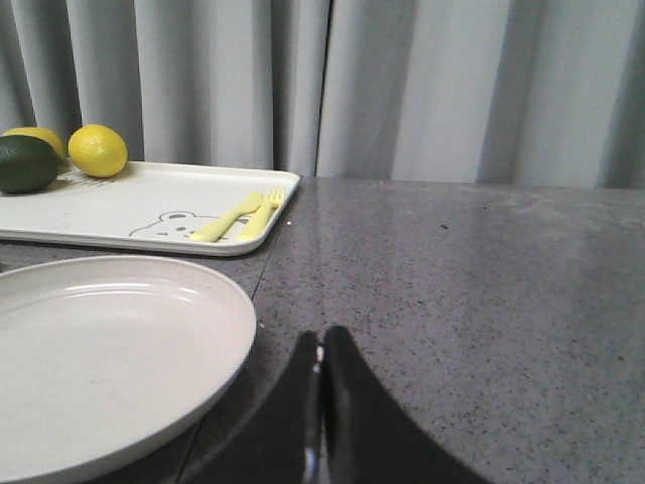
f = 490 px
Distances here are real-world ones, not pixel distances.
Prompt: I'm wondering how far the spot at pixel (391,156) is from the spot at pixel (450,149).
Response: 0.083 m.

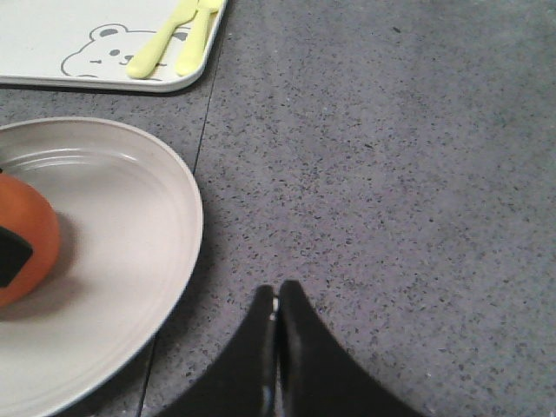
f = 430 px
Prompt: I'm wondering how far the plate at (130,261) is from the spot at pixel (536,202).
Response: 0.258 m.

